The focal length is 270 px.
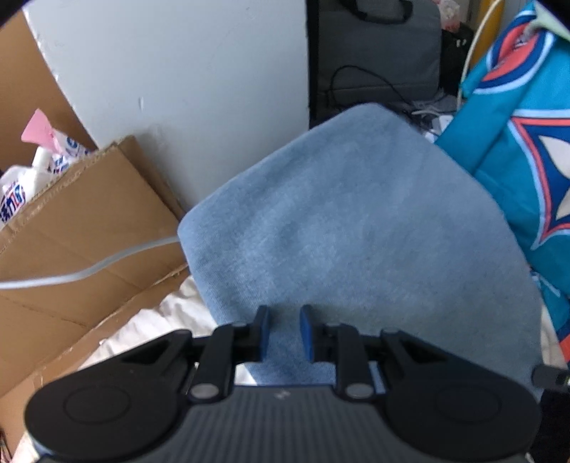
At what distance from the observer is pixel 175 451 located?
37 millimetres

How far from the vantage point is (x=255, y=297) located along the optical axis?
14.6 cm

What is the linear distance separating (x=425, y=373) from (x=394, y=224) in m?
0.12

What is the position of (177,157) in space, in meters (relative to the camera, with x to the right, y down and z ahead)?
(-0.100, -0.088, 0.222)

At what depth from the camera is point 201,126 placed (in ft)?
0.71

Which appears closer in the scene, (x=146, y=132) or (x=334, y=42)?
(x=146, y=132)

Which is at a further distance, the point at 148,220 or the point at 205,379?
the point at 148,220

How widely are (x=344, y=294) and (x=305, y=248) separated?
0.116 ft

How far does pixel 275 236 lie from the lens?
160mm

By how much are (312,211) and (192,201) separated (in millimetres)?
152

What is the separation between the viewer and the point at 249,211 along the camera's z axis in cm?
16.7

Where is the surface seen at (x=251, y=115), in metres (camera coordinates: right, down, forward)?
(-0.034, -0.138, 0.241)

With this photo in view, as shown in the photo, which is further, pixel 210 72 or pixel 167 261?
pixel 167 261

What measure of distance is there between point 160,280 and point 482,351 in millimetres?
333

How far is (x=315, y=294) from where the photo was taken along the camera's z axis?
0.488 feet

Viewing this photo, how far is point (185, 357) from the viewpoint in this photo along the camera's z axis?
78mm

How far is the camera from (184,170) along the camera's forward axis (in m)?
0.23
